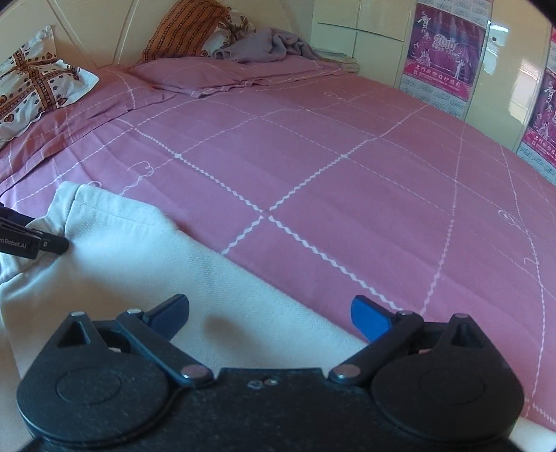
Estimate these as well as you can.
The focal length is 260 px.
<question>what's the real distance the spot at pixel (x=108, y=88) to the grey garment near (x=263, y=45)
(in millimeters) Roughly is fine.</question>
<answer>570 millimetres</answer>
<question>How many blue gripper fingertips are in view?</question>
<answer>Two fingertips</answer>
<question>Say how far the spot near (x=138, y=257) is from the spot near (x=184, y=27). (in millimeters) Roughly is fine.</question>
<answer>820 millimetres</answer>
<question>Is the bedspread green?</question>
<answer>No</answer>
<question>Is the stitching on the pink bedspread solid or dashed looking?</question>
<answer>Dashed</answer>
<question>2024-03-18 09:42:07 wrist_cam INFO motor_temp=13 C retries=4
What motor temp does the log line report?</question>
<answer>The log line reports a motor temp of 13 C.</answer>
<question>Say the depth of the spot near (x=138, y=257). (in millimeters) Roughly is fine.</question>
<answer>186 millimetres</answer>
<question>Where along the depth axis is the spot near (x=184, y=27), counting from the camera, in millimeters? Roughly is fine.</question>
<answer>594 millimetres</answer>
